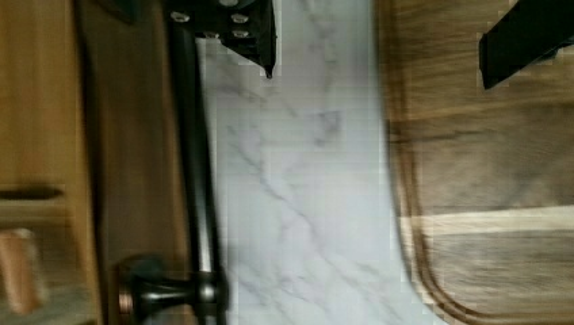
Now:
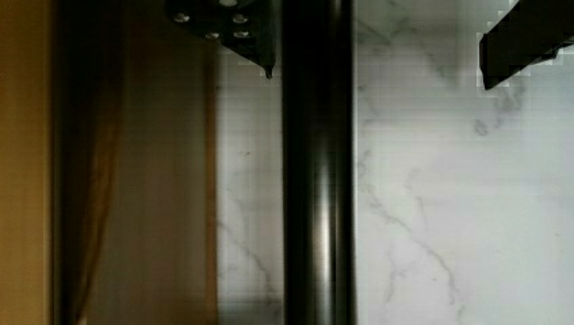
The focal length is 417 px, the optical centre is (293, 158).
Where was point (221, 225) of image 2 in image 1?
hidden
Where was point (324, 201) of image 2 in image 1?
[199, 181]
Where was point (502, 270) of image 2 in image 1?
[339, 220]
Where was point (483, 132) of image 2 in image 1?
[321, 145]
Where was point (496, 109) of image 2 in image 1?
[328, 132]
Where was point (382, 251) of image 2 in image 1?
[274, 215]
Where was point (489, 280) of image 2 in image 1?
[332, 227]
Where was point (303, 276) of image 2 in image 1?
[193, 212]
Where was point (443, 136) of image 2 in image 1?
[301, 149]
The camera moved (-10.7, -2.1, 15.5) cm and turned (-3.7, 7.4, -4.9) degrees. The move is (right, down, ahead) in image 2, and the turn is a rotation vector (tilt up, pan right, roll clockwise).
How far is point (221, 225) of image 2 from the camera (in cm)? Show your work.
Match in image 1: hidden, so can't triangulate
Estimated depth ≈ 20.2 cm
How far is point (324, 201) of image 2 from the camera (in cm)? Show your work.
Match in image 1: (199, 181)
Lens distortion: small
Without the rotation = (199, 181) rotated by (3.7, -7.4, 4.9) degrees = (140, 144)
Shift in x = 140 − 324 = -184 px
Pixels from centre = 140 − 293 = -153 px
Depth = (focal length × move right − pixels from centre × move ahead) ÷ shift = (417 × (-10.7) − (-153) × 15.5) ÷ (-184) = (-4461.9 − (-2371.5)) ÷ (-184) = -2090.4 ÷ (-184) = 11.4 cm
